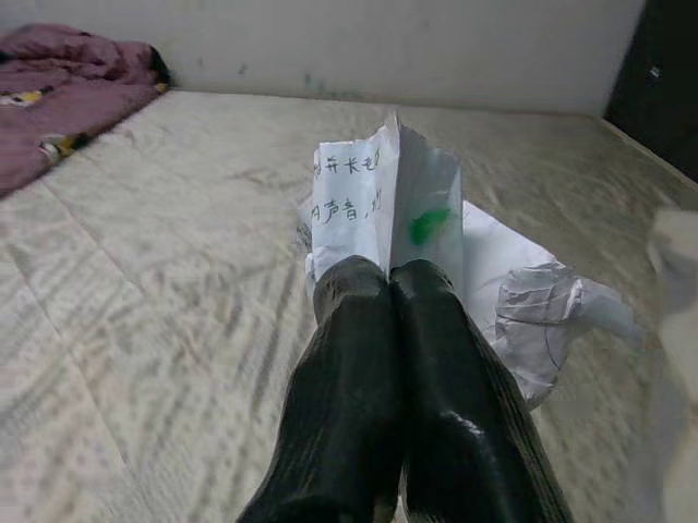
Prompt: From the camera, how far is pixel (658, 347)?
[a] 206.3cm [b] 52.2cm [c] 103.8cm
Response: [b]

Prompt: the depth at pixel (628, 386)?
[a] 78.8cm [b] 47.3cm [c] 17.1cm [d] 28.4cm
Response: [b]

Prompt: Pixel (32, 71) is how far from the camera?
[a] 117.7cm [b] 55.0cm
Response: [a]

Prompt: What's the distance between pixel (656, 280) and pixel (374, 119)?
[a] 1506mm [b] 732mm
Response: [b]

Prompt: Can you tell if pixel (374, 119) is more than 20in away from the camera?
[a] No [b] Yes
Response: [b]

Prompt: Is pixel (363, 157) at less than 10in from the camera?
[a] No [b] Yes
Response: [b]

